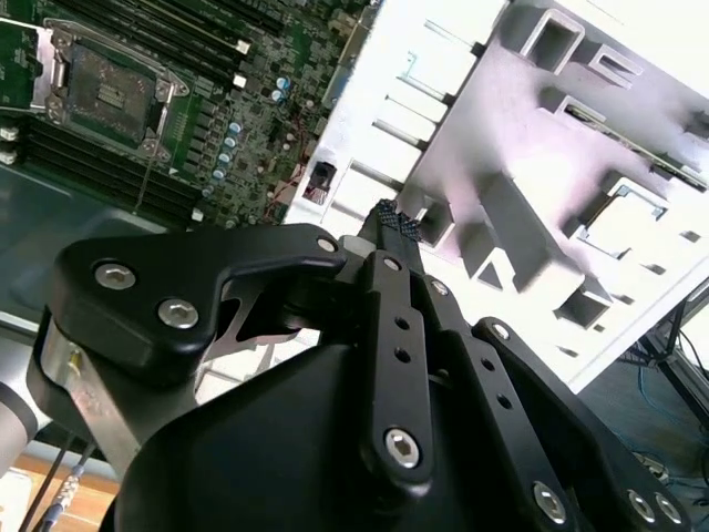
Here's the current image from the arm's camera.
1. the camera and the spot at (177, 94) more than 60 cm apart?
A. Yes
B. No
B
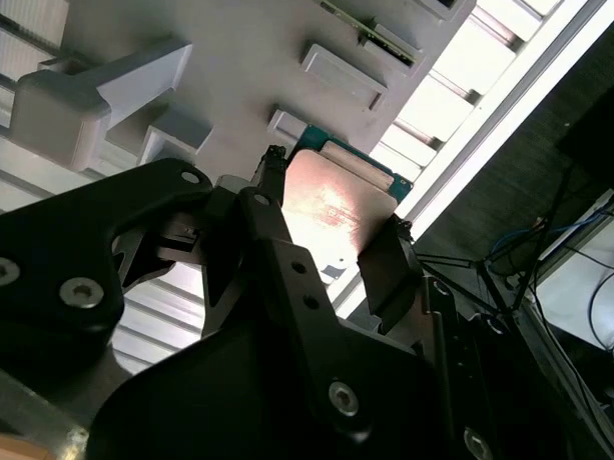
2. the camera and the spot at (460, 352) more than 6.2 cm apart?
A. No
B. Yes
B
